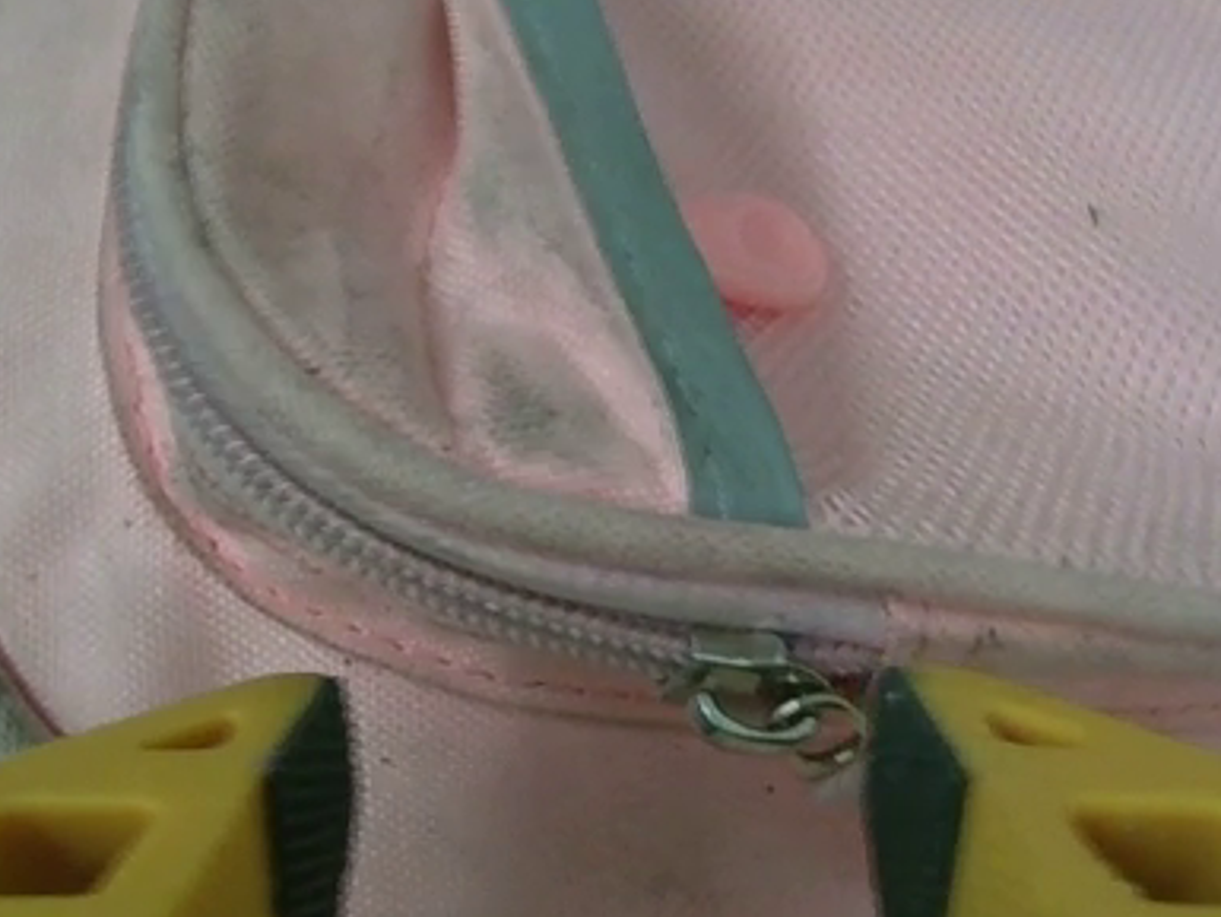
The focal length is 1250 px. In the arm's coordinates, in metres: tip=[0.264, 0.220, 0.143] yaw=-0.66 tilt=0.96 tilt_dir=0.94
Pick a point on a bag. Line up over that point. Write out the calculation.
Bag: at (981, 293)
Going straight down, the gripper lands at: (627, 773)
Offset right in the image ~ 0.040 m
Offset up in the image ~ 0.051 m
Image right, in the arm's axes = (cos(yaw), sin(yaw)) = (cos(-0.66), sin(-0.66)) = (0.790, -0.613)
Image up, in the arm's axes = (-sin(yaw), cos(yaw)) = (0.613, 0.790)
Move = offset right * image right + offset up * image up = 0.040 * (0.790, -0.613) + 0.051 * (0.613, 0.790) = (0.063, 0.016) m
New position = tip + move = (0.264, 0.220) + (0.063, 0.016) = (0.327, 0.236) m
Length of the move = sqrt(0.063**2 + 0.016**2) = 0.065 m
Lined up already (within 0.02 m)? 0.065 >= 0.02, so no
